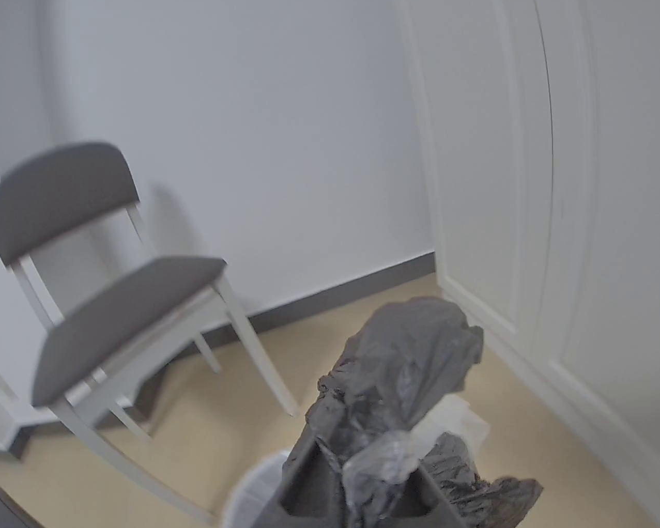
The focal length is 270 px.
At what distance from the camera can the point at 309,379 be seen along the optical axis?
2.406 ft

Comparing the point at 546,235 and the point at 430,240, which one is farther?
the point at 430,240

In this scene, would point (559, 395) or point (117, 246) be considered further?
point (117, 246)

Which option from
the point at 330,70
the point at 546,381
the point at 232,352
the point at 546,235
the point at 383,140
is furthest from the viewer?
the point at 232,352

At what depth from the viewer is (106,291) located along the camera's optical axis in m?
0.527

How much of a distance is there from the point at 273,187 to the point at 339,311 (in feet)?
1.637

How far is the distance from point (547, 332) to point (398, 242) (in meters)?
0.629

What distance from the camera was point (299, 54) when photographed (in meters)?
0.680

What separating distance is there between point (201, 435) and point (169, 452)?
0.372 feet

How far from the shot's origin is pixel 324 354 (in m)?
0.813

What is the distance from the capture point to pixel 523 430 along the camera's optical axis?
41.0 centimetres

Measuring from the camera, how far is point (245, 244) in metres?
0.867

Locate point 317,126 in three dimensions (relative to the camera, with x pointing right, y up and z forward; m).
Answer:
(-0.043, 0.419, 0.774)

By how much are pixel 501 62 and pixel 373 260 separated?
0.739 metres

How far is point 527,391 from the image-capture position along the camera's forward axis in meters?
0.482

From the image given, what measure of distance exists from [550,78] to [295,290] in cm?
89.5

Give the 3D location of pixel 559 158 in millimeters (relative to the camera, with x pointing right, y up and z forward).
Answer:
(312, 151, 278)

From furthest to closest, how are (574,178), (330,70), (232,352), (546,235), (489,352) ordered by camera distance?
(232,352) → (330,70) → (489,352) → (546,235) → (574,178)

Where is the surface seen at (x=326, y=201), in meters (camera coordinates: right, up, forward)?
(-0.011, 0.203, 0.866)

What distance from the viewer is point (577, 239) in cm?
28.8

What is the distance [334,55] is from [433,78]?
0.375 meters

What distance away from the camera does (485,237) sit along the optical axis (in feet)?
1.681
